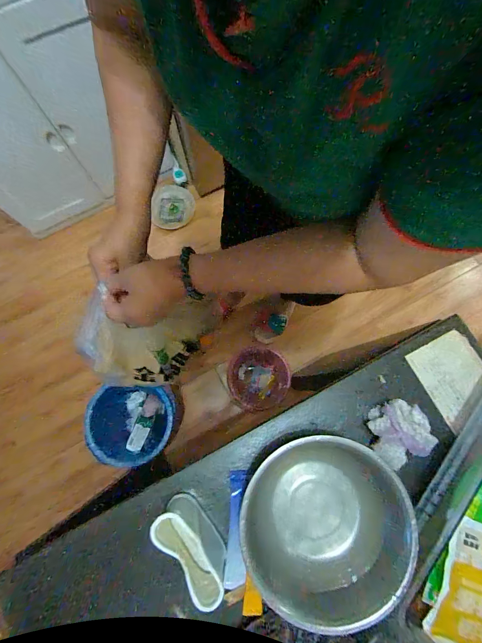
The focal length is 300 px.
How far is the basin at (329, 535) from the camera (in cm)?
39.3
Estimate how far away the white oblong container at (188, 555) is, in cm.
38.7
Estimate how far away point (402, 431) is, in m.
0.42
